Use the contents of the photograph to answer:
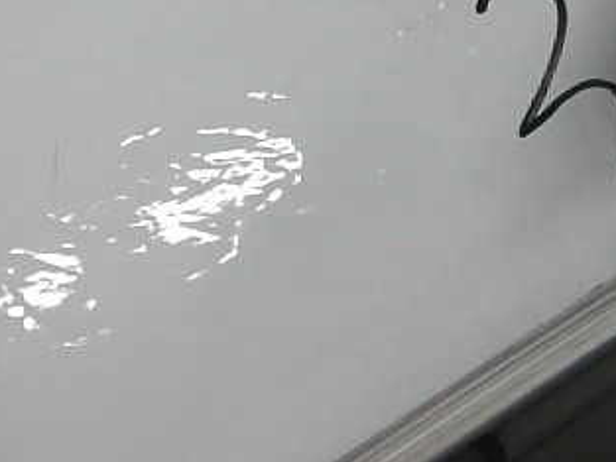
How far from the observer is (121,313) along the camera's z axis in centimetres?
28.8

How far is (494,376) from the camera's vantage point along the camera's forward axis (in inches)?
13.20

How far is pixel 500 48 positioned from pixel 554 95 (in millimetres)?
26

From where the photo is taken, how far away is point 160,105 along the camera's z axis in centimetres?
29.3

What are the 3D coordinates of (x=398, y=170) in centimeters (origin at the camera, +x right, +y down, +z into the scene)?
(3.0, -2.0, 32.4)

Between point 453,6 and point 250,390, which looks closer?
point 250,390

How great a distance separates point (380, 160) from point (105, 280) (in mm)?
99

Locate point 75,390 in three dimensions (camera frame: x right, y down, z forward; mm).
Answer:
(-69, 47, 284)

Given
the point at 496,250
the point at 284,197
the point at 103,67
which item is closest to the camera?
the point at 103,67

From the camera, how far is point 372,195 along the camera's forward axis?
0.321 m

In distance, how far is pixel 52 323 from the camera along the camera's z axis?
0.280 meters

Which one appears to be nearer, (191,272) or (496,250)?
(191,272)

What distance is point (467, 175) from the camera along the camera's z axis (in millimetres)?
334

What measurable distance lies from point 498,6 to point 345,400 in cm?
14.3

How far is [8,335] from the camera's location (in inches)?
10.85

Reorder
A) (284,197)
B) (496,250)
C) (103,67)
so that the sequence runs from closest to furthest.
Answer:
(103,67)
(284,197)
(496,250)

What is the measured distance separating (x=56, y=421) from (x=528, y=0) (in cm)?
21.0

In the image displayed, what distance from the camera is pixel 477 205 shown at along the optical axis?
0.335m

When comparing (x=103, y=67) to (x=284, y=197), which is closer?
(x=103, y=67)

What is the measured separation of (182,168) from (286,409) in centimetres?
8.4

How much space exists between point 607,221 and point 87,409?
0.636ft

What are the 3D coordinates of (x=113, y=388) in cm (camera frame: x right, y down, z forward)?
(-5.9, 4.7, 28.8)

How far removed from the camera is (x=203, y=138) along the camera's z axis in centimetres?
29.9
